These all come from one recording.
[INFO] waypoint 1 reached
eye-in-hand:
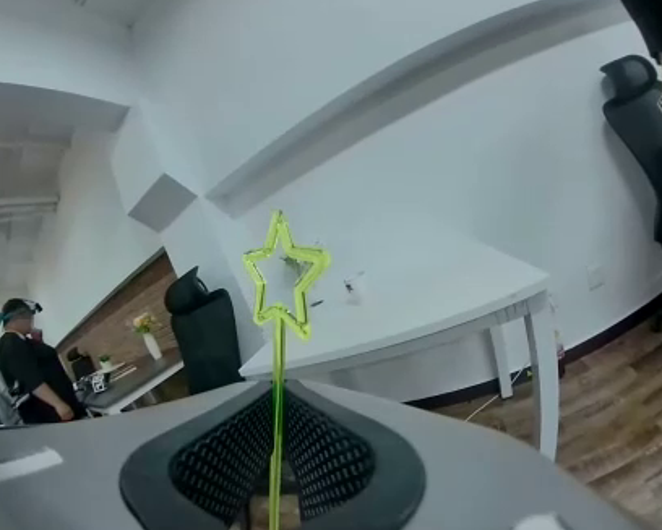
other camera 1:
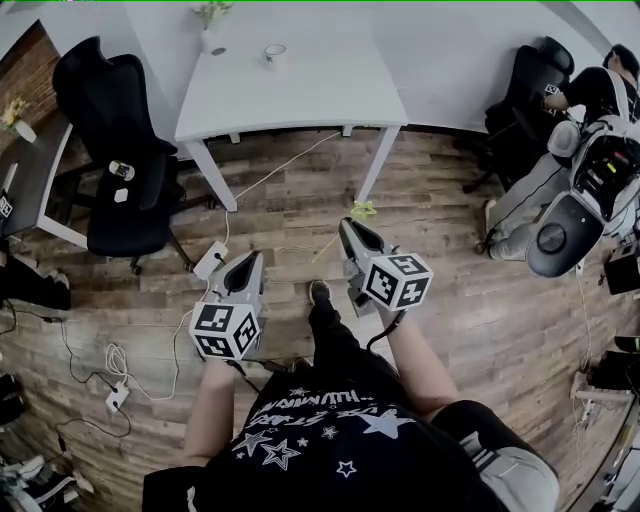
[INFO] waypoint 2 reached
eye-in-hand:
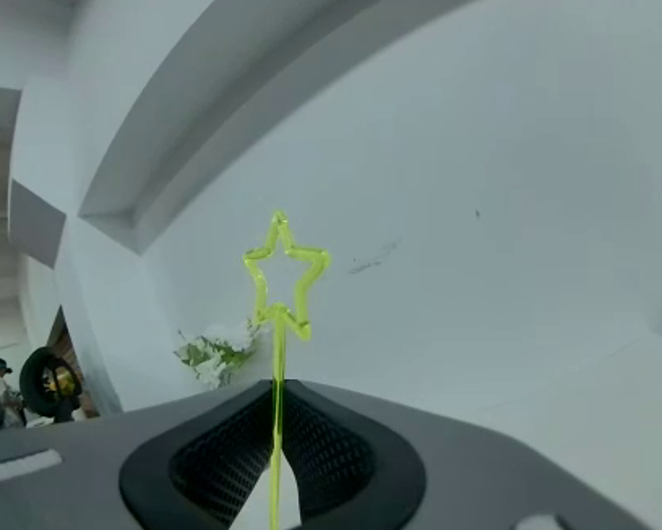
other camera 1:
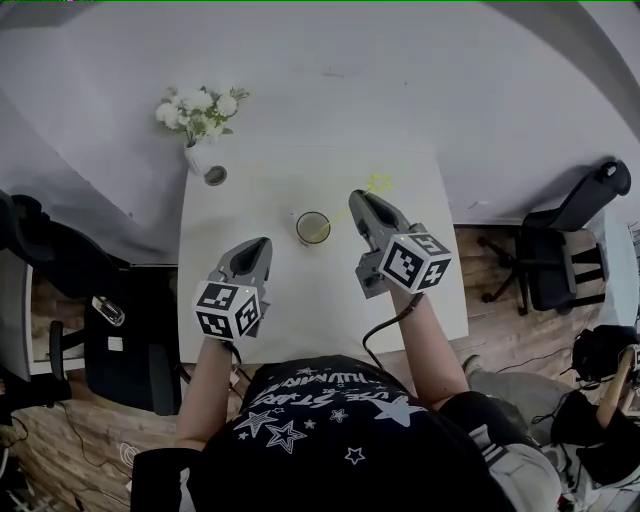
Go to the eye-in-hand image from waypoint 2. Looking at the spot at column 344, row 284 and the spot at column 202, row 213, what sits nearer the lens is the spot at column 344, row 284.
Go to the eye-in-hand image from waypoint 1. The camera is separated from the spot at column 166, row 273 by 1.525m.
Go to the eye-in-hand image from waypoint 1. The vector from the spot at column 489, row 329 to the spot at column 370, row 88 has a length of 1.131m.
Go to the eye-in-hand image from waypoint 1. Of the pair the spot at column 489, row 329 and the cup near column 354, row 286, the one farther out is the spot at column 489, row 329.
